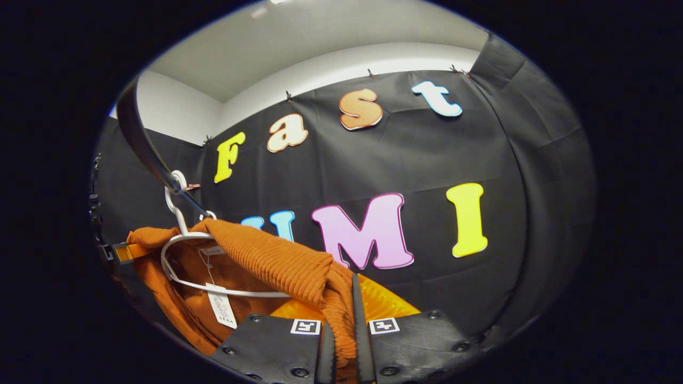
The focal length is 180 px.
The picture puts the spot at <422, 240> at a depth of 19.6 in.
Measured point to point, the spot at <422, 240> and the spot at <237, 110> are 88.7 in apart.
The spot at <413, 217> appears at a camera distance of 20.6 in.
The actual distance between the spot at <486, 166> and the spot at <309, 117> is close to 32.6 in.
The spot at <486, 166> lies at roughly 18.8 in from the camera.
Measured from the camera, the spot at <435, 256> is 18.6 in away.
